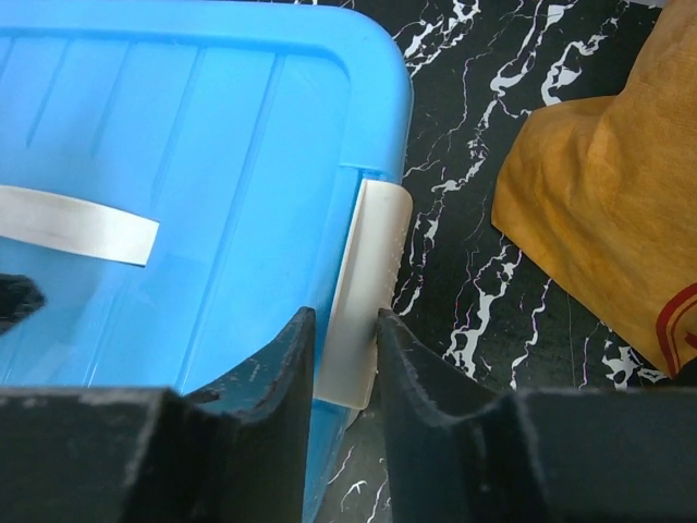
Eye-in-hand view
the blue lid lateral displacement (cm; use signs: + is left) ... +5
end effector to the blue lid axial (cm) ... 9
